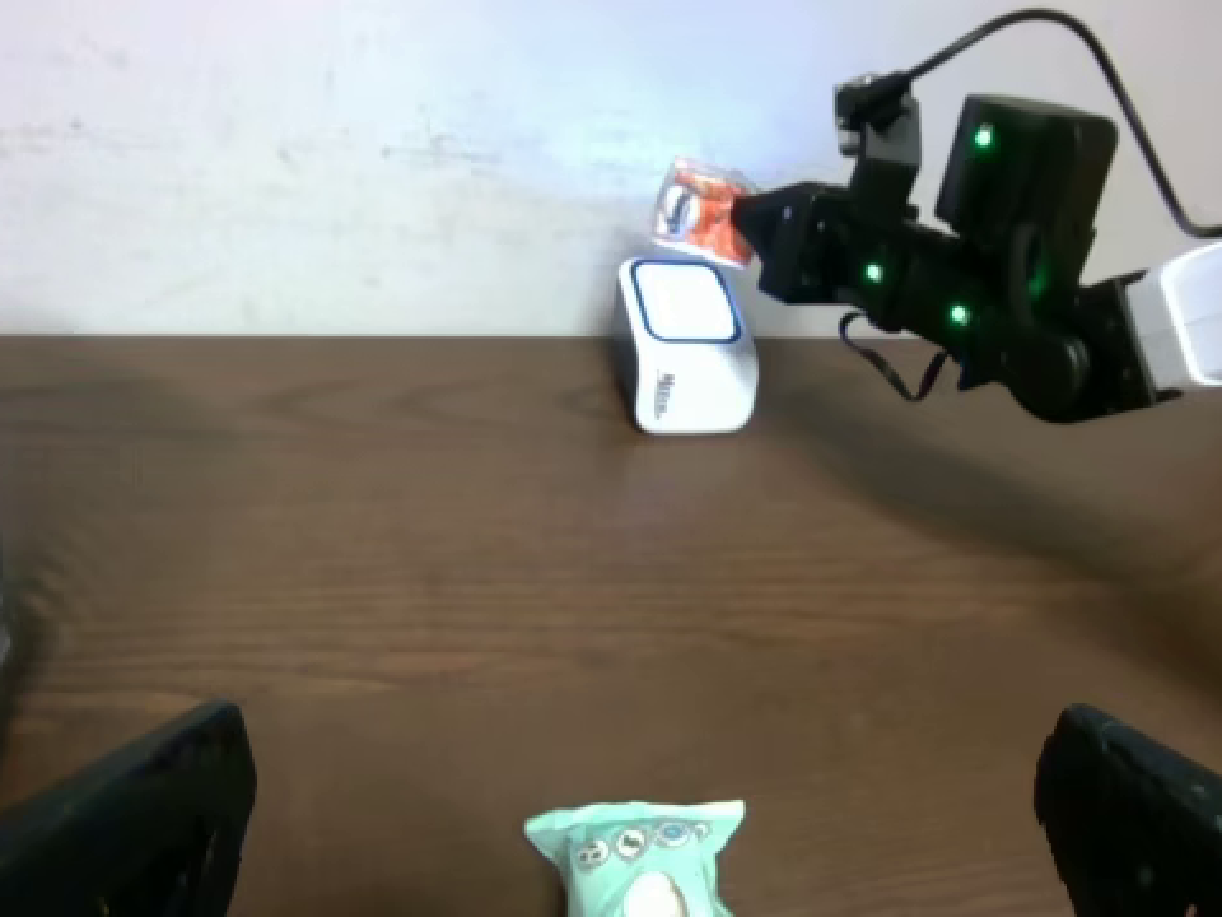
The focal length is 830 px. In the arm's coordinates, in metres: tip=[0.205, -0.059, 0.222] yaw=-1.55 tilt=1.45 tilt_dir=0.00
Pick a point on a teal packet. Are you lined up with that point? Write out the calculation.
Teal packet: pixel (630, 852)
Where the gripper would land if lowered straight down: below the picture
Offset right in the picture ≈ 0.030 m
Offset up in the picture ≈ 0.114 m
Picture right, in the arm's axes = (cos(yaw), sin(yaw)) = (cos(-1.55), sin(-1.55)) = (0.021, -1.000)
Picture up, in the arm's axes = (-sin(yaw), cos(yaw)) = (1.000, 0.021)
Move = offset right × picture right + offset up × picture up = 0.030 × (0.021, -1.000) + 0.114 × (1.000, 0.021) = (0.115, -0.028) m
Goal = tip + move = (0.205, -0.059) + (0.115, -0.028) = (0.320, -0.087) m
Distance to move = √(0.115² + (-0.028)²) = 0.118 m
Lined up (within 0.02 m)? 0.118 ≥ 0.02, so no
